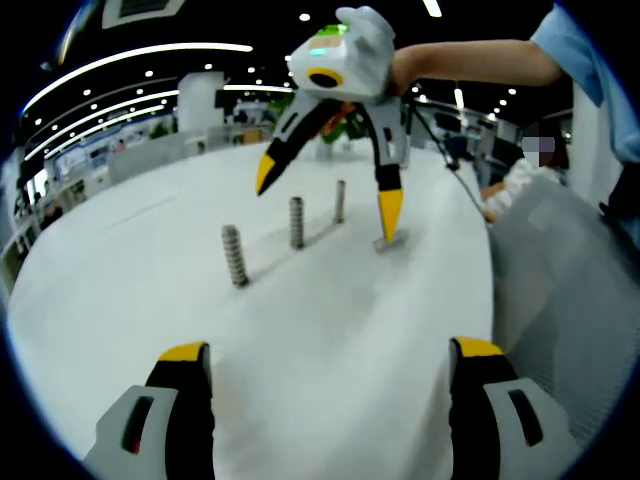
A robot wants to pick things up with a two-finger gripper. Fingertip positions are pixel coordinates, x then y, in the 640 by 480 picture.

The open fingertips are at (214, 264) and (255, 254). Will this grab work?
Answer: Yes

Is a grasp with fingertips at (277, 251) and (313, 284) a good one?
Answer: No

